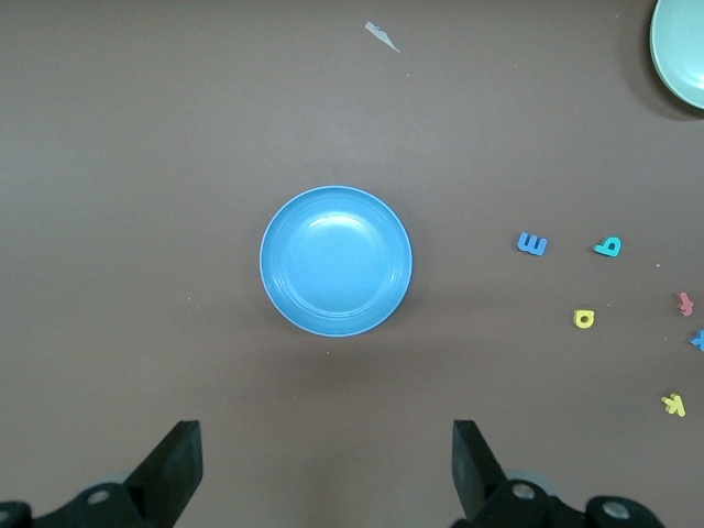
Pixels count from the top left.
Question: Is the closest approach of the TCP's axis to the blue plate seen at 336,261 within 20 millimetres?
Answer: No.

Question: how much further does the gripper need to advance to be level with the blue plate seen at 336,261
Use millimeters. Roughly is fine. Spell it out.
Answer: Four hundred eleven millimetres.

